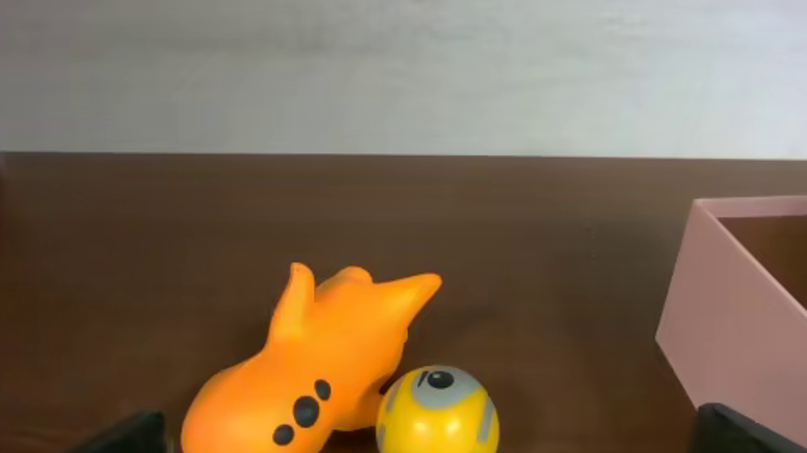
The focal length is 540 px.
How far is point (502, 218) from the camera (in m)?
0.49
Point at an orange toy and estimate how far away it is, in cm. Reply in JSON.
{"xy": [298, 393], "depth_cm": 24.9}
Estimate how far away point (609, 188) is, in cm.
54.5
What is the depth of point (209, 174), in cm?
57.7
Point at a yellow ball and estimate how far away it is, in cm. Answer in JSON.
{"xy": [436, 427], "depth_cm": 23.4}
